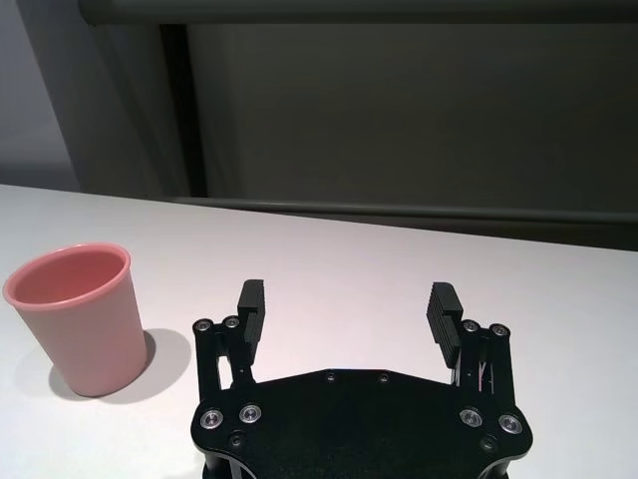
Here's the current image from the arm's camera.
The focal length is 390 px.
<question>distance camera the cup at x=83, y=315
A. 5.6 cm
B. 8.9 cm
C. 21.8 cm
D. 13.9 cm</question>
<answer>C.</answer>
<question>Please estimate the real-world length of the cup at x=83, y=315, taking its longest visible dimension.
A. 25.5 cm
B. 9.8 cm
C. 15.8 cm</question>
<answer>B.</answer>
